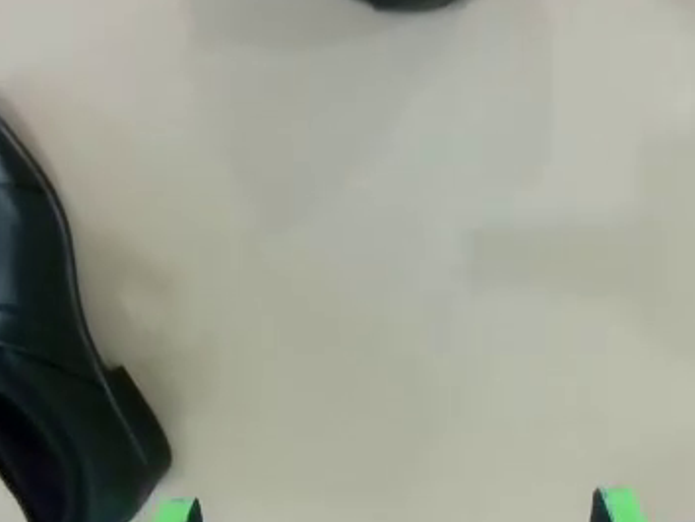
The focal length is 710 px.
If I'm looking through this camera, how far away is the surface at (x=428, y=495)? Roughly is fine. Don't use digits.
three hundred seventy-two millimetres
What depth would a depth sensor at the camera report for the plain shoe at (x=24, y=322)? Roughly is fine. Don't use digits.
three hundred forty-three millimetres
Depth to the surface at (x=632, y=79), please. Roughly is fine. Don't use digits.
two hundred ninety-six millimetres
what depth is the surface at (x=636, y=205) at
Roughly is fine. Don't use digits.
three hundred eight millimetres
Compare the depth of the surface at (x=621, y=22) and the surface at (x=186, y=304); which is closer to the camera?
the surface at (x=621, y=22)
